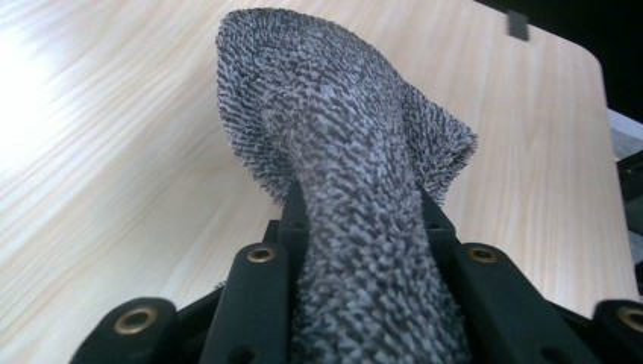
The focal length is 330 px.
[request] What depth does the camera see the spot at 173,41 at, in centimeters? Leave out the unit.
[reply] 22.1
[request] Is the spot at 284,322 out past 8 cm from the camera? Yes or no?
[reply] No.
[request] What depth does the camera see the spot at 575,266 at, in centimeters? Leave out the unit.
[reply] 19.2
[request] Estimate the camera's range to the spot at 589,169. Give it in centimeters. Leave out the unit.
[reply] 24.0
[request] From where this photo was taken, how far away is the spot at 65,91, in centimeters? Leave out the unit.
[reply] 18.3
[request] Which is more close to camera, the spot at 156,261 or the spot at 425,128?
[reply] spot at 425,128
